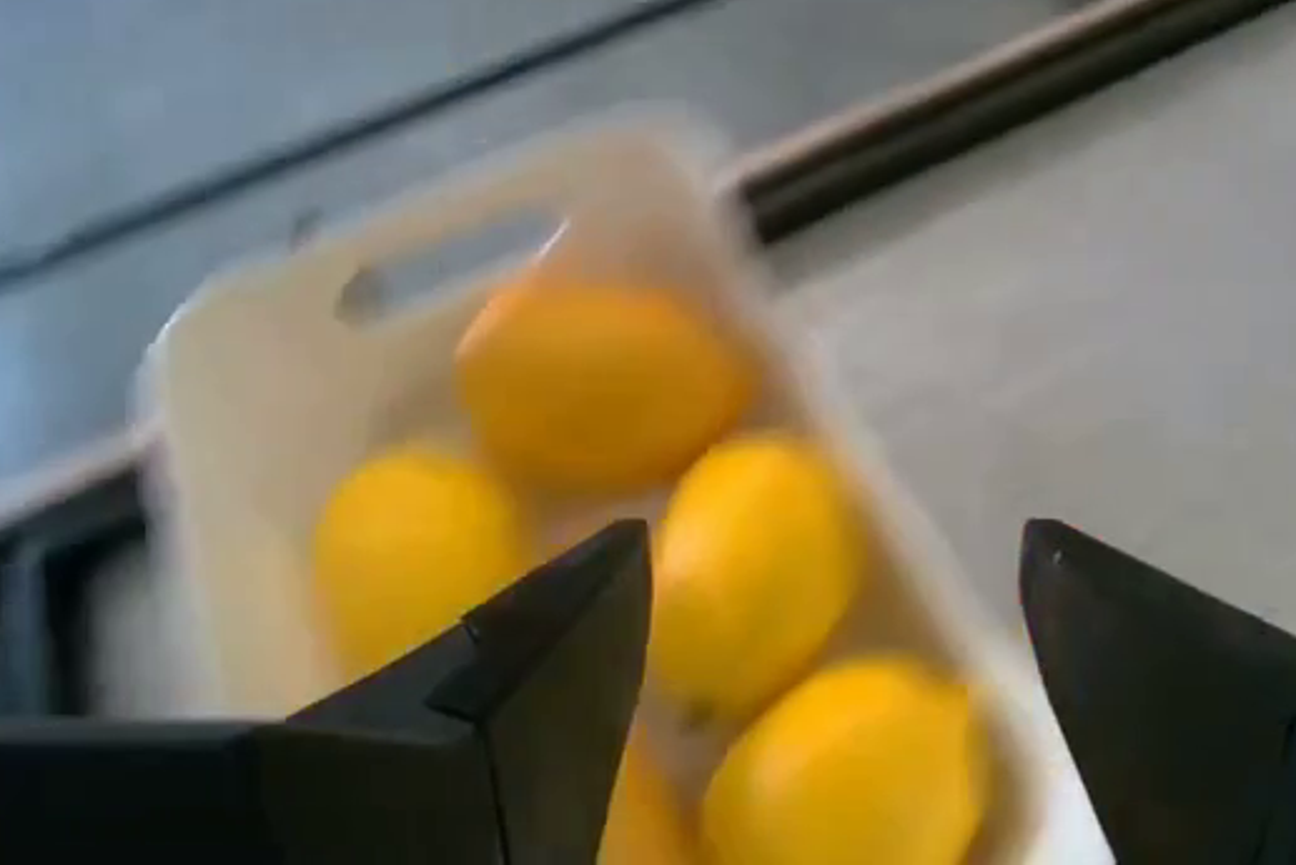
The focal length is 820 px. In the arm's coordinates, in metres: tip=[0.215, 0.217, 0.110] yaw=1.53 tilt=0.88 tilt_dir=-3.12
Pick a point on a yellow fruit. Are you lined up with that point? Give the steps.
Yellow fruit: pixel (853, 778)
Going straight down, the gripper lands at: (848, 671)
Offset right in the image ~ 0.000 m
Offset up in the image ~ -0.020 m
Image right, in the arm's axes = (cos(yaw), sin(yaw)) = (cos(1.53), sin(1.53)) = (0.041, 0.999)
Image up, in the arm's axes = (-sin(yaw), cos(yaw)) = (-0.999, 0.041)
Move = offset right * image right + offset up * image up = 0.000 * (0.041, 0.999) + (-0.020) * (-0.999, 0.041) = (0.020, -0.001) m
New position = tip + move = (0.215, 0.217) + (0.020, -0.001) = (0.235, 0.216) m
Distance to move = sqrt(0.020**2 + (-0.001)**2) = 0.02002 m
Lined up (within 0.02 m)? 0.02002 >= 0.02, so no
